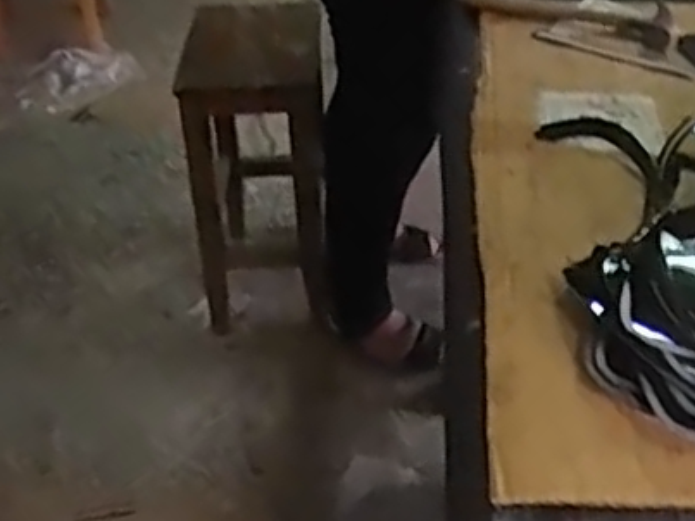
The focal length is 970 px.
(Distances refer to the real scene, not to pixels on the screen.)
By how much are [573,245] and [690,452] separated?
217 millimetres

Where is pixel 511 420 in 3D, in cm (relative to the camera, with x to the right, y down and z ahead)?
(10.1, 9.9, 59.8)

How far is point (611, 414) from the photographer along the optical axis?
580mm

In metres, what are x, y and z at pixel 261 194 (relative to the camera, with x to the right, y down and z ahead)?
(-0.204, -0.161, 2.382)

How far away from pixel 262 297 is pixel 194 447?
42.2 cm

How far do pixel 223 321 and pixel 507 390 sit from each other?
1436 millimetres

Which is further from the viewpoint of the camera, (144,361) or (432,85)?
(144,361)

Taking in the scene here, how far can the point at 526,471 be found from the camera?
1.846 feet

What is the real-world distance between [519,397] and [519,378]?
1.7 cm

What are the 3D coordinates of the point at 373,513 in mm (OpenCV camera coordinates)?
(43, 399, 1559)

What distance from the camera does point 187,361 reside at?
6.166 ft

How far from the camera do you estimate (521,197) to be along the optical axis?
31.29 inches

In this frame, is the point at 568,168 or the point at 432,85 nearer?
the point at 568,168

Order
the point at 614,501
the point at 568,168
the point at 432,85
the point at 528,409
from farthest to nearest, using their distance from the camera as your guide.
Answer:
the point at 432,85
the point at 568,168
the point at 528,409
the point at 614,501

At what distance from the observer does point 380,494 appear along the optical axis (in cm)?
159.3

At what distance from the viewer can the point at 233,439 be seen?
1705 millimetres

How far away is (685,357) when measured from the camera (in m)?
0.572

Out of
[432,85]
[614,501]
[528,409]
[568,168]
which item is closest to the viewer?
[614,501]

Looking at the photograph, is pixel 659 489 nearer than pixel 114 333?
Yes

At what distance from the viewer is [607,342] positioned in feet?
2.020

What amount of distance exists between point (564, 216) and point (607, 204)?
0.041 meters

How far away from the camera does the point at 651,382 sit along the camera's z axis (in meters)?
0.576

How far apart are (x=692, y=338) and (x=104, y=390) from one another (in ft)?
4.609
